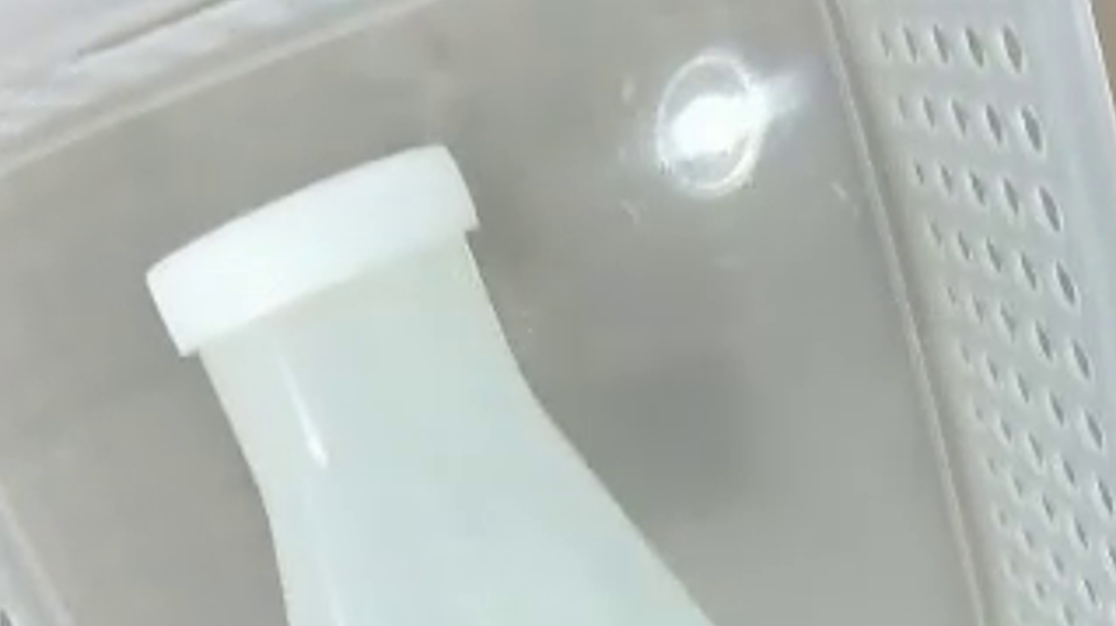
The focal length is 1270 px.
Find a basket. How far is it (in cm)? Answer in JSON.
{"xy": [792, 159], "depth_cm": 22.8}
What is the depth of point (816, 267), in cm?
23.5
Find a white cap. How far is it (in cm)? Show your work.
Position in the image: (365, 218)
Edge pixels: (157, 309), (459, 178)
Span in the image = √((459 - 157)² + (309 - 178)²) = 329 px
Physical span ≈ 4.9 cm
Distance from the camera = focal length × physical span / span in the image = 1270 × 4.9 / 329 = 18.9 cm
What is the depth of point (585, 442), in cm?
24.3
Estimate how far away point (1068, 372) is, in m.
0.187
